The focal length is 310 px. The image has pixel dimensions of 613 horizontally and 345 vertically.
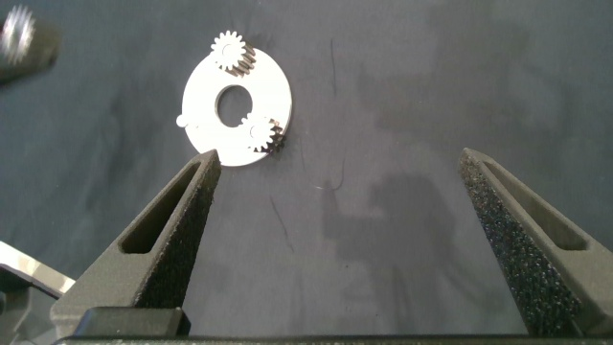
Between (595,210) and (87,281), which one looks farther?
(595,210)

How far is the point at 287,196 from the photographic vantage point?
1.145 ft

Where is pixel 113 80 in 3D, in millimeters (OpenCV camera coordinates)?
(-265, -124, 414)

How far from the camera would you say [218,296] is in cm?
37.3

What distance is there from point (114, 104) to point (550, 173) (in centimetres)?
50.7

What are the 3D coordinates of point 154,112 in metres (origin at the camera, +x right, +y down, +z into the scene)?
(-0.200, -0.077, 0.396)

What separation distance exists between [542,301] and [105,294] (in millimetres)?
105

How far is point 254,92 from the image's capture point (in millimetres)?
352

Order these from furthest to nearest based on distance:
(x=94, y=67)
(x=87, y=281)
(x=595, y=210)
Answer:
1. (x=94, y=67)
2. (x=595, y=210)
3. (x=87, y=281)

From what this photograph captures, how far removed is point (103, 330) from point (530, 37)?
1.194 ft

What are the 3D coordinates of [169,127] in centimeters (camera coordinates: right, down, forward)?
(-17.8, -5.7, 39.0)

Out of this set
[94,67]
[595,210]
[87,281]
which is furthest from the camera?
[94,67]

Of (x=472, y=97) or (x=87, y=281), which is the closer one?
(x=87, y=281)

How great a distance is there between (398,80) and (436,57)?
0.040 m

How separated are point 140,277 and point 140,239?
0.054 feet

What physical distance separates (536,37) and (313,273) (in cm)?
31.6

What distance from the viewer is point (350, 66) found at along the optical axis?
329 mm

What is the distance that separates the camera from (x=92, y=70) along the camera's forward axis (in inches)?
16.67

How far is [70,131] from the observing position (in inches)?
17.14

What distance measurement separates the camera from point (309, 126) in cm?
34.1

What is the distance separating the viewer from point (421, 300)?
31.1 cm

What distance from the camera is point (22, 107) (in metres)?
0.460

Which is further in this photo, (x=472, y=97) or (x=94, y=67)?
(x=94, y=67)
